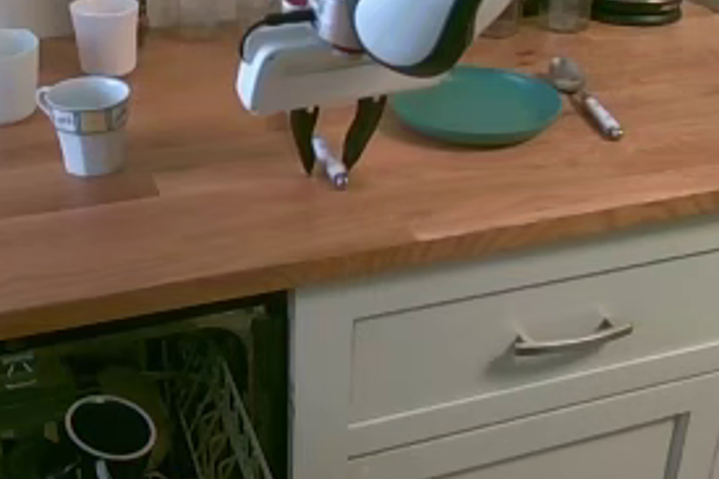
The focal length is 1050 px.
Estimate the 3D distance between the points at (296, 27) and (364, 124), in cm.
14.4
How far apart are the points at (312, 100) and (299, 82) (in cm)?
2.8
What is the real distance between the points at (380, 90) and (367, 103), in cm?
2.4
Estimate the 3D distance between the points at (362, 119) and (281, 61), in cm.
13.7
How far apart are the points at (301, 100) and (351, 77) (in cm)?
4.9
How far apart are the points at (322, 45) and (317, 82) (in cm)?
4.0
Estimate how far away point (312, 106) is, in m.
0.955
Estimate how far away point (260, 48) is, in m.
0.892
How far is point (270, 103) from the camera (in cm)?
92.5
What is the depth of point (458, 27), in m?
0.721
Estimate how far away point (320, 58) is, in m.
0.915
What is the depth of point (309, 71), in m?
0.919
